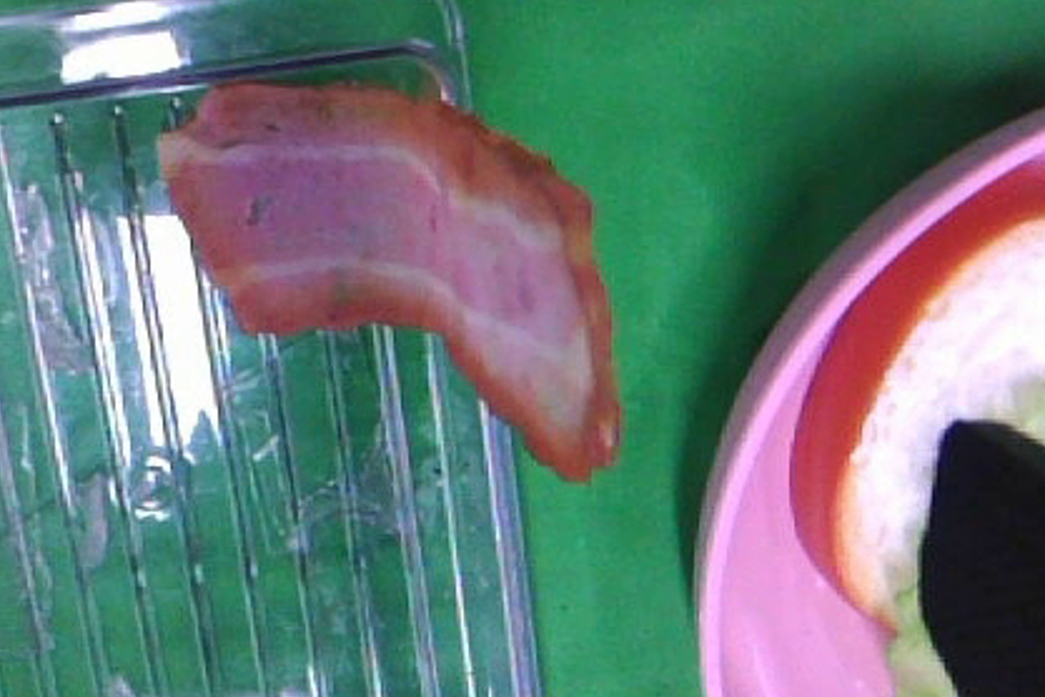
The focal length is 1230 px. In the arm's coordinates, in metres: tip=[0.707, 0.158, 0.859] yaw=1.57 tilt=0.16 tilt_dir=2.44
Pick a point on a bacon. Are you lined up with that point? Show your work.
Bacon: at (344, 206)
Spot straight below the gripper: (354, 211)
Offset right in the image ≈ -0.001 m
Offset up in the image ≈ 0.001 m
Image right, in the arm's axes = (cos(yaw), sin(yaw)) = (cos(1.57), sin(1.57)) = (0.001, 1.000)
Image up, in the arm's axes = (-sin(yaw), cos(yaw)) = (-1.000, 0.001)
Move = offset right × image right + offset up × image up = -0.001 × (0.001, 1.000) + 0.001 × (-1.000, 0.001) = (-0.001, -0.001) m
Target = tip + move = (0.707, 0.158) + (-0.001, -0.001) = (0.706, 0.157) m
Distance to move = √((-0.001)² + (-0.001)²) = 0.001 m
Lined up (within 0.02 m)? 0.001 < 0.02, so yes
